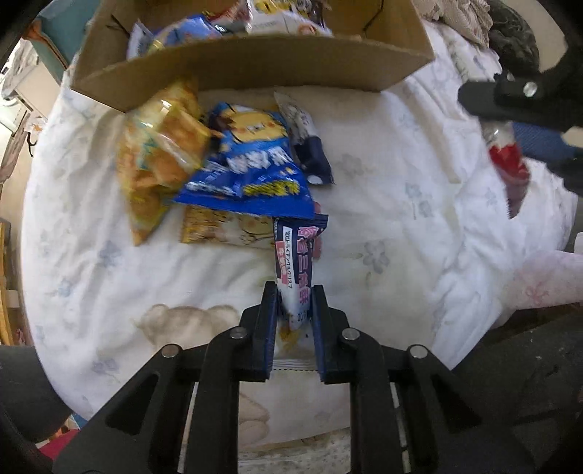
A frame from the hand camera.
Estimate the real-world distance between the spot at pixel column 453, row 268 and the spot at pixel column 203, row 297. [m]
0.190 m.

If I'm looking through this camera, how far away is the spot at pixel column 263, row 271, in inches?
5.5 in.

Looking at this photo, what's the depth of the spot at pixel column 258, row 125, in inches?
5.1 in.

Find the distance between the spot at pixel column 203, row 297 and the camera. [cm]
13.3 cm.

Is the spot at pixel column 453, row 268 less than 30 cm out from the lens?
Yes.

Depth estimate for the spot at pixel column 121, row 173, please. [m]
0.119 m.

